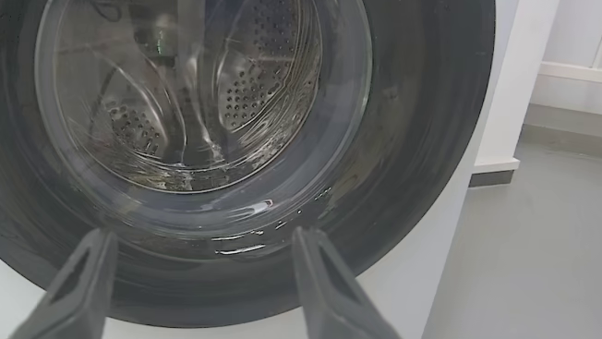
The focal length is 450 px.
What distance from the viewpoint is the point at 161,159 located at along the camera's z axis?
0.46 metres

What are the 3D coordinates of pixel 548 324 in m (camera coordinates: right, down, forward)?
(0.443, 0.283, 0.883)

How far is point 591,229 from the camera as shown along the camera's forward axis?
3.945 feet

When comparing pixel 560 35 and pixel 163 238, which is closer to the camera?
pixel 163 238

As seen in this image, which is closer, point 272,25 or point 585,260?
point 272,25

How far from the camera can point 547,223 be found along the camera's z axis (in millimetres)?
1215

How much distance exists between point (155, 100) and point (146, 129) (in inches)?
1.25

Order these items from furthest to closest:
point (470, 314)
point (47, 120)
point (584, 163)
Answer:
point (584, 163)
point (470, 314)
point (47, 120)

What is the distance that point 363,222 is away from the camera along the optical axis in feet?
1.55

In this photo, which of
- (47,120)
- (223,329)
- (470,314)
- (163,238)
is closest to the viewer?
(47,120)

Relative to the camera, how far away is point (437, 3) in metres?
0.40

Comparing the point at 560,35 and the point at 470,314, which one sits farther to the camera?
the point at 560,35

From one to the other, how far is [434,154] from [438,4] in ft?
0.43

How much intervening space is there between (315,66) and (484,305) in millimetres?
666

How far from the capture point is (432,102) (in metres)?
0.44

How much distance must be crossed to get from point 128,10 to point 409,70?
0.825 feet

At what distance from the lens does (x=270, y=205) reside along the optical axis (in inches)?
19.24

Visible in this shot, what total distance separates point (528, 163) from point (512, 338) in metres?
0.82

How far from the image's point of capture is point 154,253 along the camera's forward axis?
1.424 feet

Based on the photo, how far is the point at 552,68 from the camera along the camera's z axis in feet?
5.93

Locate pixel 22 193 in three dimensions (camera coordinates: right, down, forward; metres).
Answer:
(-0.246, 0.019, 0.363)

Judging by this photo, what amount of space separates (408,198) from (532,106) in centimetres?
161.6

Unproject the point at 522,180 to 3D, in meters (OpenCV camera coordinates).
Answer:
(0.621, 0.037, 1.431)
